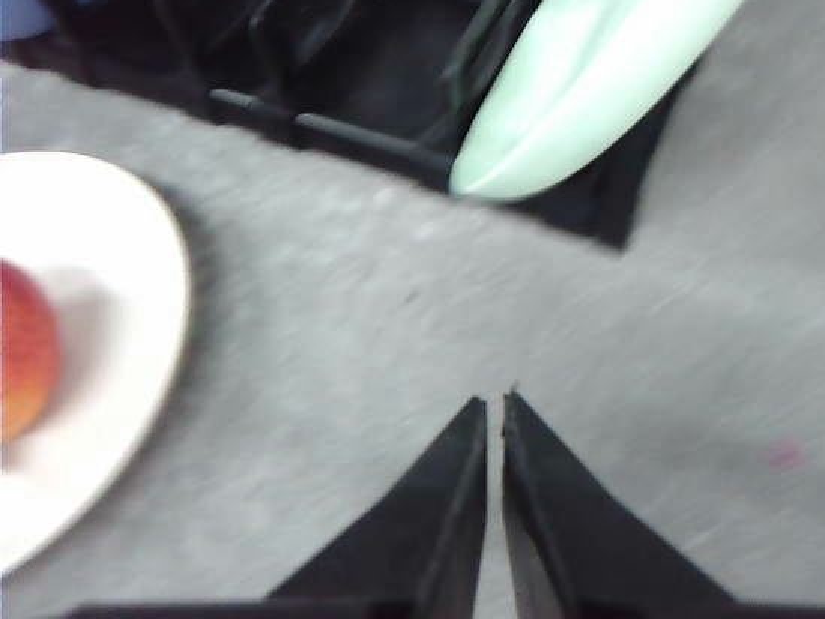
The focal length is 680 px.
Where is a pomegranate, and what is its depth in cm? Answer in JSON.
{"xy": [23, 349], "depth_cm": 25.1}
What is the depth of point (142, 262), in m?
0.310
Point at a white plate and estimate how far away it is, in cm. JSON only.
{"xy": [128, 274], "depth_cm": 31.1}
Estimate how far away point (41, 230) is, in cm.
32.6
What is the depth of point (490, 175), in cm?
21.1
